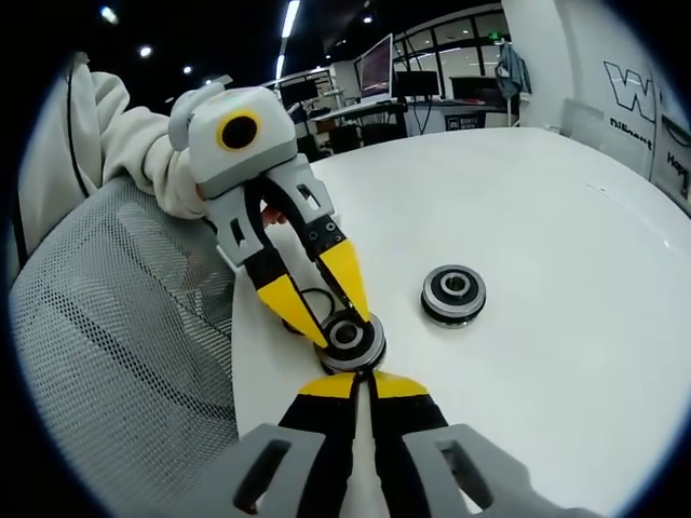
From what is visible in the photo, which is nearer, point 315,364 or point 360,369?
point 360,369

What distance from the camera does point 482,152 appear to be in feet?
1.25

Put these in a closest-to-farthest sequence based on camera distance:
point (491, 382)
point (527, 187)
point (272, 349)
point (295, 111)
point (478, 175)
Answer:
1. point (491, 382)
2. point (272, 349)
3. point (527, 187)
4. point (478, 175)
5. point (295, 111)

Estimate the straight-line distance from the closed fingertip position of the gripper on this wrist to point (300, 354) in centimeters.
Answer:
4.4

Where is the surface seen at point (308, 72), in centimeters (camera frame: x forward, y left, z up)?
(383.2, 109.5, 446.6)

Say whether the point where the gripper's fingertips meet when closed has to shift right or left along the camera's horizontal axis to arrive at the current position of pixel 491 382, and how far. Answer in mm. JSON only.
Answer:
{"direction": "right", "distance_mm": 72}

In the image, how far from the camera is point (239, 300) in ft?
0.65

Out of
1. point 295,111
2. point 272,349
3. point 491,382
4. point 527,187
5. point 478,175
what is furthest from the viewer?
point 295,111

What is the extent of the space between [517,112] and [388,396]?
284.9 cm

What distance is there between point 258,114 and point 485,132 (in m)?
0.72

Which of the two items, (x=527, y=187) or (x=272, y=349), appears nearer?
(x=272, y=349)

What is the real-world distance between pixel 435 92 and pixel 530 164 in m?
2.73

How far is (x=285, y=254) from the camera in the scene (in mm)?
237

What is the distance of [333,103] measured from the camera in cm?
378.8

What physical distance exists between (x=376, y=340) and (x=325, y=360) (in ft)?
0.10

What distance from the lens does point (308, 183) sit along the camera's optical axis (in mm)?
146

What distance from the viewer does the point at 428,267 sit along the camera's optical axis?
0.18 m

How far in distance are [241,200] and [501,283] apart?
0.649 feet

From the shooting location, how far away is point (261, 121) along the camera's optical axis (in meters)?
0.11

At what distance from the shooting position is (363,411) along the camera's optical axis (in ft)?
0.35

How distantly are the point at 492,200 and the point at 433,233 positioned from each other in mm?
108

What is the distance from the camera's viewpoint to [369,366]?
116 mm

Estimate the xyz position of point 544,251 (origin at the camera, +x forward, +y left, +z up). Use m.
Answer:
(0.157, -0.173, 0.012)

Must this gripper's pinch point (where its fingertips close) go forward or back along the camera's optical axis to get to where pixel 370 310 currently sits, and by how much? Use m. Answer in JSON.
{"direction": "forward", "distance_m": 0.034}

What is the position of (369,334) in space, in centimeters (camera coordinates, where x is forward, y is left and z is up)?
(12.3, -0.8, -3.8)

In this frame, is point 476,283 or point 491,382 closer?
point 491,382

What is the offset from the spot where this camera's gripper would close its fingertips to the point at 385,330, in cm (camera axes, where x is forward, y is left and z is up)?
(1.8, -1.6, 1.9)
